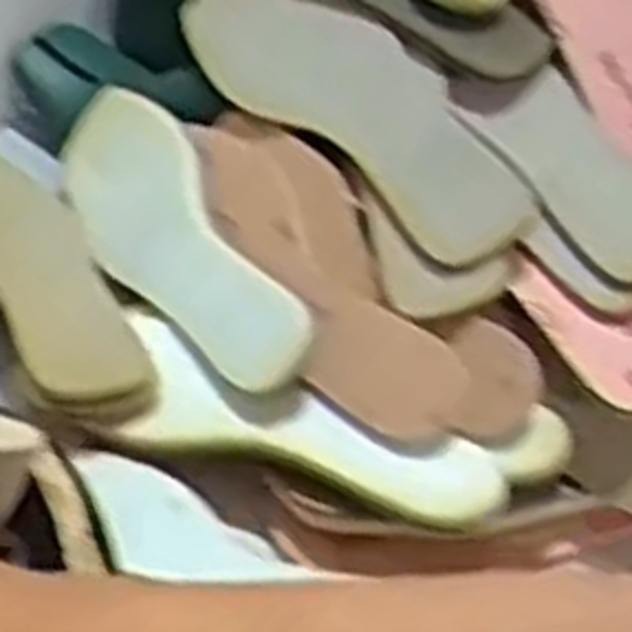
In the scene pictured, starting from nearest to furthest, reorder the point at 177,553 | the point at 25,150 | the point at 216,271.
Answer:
1. the point at 177,553
2. the point at 216,271
3. the point at 25,150

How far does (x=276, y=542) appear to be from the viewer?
73.0 centimetres

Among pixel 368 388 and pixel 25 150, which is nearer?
pixel 368 388

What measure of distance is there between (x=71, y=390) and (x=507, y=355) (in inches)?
8.36

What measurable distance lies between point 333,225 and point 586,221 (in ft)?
0.406

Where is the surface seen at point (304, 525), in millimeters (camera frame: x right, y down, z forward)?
(-6, 99, 721)

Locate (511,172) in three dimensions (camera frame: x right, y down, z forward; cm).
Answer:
(9.6, -7.1, 74.8)

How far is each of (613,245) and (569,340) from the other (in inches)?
2.09

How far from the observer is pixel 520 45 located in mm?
775

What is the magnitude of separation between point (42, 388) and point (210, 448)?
0.089m

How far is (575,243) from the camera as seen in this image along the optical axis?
29.09 inches

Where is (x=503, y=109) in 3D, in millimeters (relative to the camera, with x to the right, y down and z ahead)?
(95, -106, 767)

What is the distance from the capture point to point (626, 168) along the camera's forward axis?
755mm

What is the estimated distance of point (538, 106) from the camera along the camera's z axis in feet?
2.523

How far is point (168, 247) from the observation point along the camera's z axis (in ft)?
2.571

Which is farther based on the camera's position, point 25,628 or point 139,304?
point 139,304

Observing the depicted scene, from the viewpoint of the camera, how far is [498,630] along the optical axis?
396 mm

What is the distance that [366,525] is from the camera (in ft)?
2.314

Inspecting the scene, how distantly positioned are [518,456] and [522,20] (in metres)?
0.232

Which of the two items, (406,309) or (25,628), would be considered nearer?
(25,628)

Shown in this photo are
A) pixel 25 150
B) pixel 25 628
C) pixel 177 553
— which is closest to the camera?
pixel 25 628

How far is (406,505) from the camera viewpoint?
688mm

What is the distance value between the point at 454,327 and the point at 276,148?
148 mm
